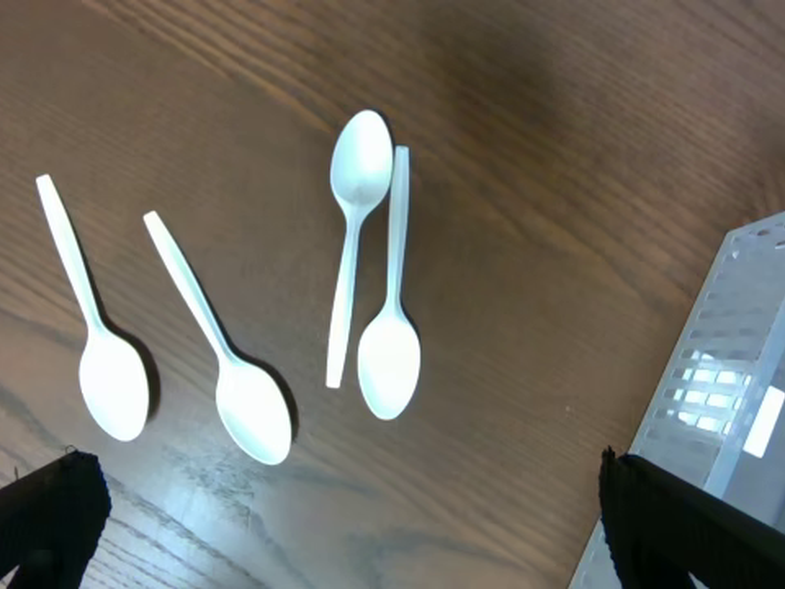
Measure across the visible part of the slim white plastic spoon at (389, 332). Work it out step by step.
Physical span ≈ 13.5 cm
Opposite edges: (389, 197), (389, 418)
Apparent span = 418 − 197 = 221 px
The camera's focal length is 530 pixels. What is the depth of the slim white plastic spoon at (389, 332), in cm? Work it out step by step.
Depth = focal length × physical span / apparent span = 530 × 13.5 / 221 = 32.4 cm
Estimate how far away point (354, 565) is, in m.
0.318
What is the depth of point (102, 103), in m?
0.329
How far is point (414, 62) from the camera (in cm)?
34.3
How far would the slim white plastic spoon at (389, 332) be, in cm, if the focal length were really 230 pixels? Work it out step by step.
Depth = focal length × physical span / apparent span = 230 × 13.5 / 221 = 14.0 cm
